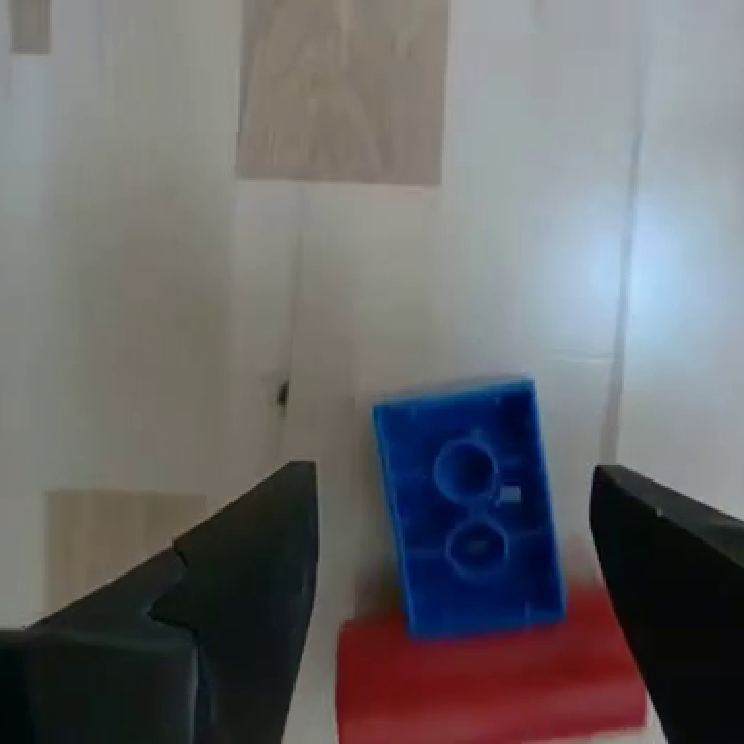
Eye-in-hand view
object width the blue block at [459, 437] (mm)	32
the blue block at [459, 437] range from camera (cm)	13.5
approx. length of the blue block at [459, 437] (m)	0.049
